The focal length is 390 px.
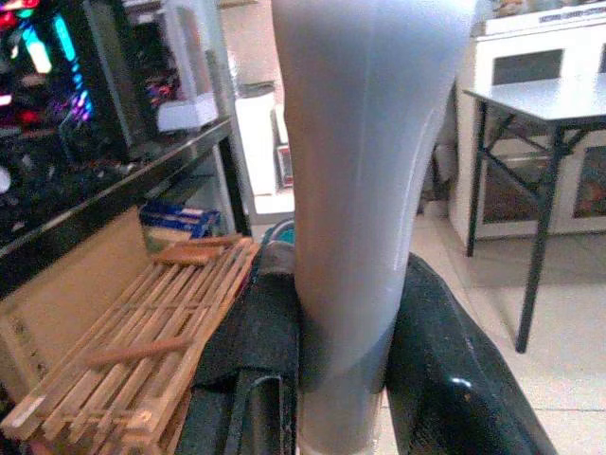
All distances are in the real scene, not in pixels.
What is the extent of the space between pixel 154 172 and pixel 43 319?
0.459 meters

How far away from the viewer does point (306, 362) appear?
0.072 meters

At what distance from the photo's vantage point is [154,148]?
3.519 feet

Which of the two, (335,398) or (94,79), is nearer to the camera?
(335,398)

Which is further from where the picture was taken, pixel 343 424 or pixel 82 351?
pixel 82 351

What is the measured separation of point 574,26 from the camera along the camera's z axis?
1257 millimetres

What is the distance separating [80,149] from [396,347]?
107.1cm

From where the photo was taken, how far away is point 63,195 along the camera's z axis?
0.827m

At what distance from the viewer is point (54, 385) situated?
620mm

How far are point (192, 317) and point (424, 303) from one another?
0.767 meters

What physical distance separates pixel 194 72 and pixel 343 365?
4.627 feet

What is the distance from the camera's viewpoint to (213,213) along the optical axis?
1.220 meters

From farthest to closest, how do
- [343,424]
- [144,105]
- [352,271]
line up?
[144,105]
[343,424]
[352,271]

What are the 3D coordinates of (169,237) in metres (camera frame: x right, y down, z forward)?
(-0.376, 0.027, 1.079)

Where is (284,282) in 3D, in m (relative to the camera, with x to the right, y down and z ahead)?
(-0.004, 0.010, 0.071)

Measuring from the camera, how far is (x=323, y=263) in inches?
2.39

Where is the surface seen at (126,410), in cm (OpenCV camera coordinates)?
(-25.5, 26.1, 55.1)

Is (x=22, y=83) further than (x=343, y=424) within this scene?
Yes

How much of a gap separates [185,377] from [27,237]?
13.97 inches

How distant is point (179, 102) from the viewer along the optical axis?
1.324 metres

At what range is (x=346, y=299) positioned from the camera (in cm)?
6.3

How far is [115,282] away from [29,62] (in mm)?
589

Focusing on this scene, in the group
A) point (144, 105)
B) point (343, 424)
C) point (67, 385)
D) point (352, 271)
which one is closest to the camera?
point (352, 271)
